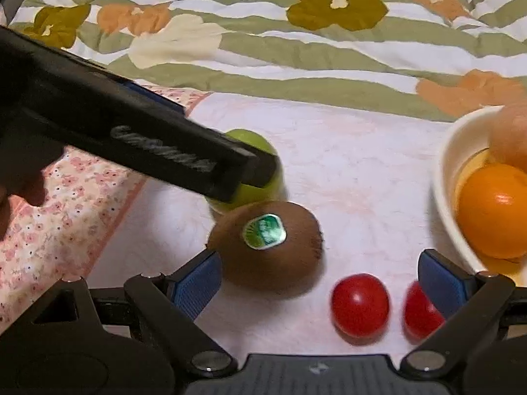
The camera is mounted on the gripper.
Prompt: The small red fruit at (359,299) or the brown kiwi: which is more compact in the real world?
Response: The small red fruit

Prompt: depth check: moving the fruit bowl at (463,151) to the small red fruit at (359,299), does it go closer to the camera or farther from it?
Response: Closer

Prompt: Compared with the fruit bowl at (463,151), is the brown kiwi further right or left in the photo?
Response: Left

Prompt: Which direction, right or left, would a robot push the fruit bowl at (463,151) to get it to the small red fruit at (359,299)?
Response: Left

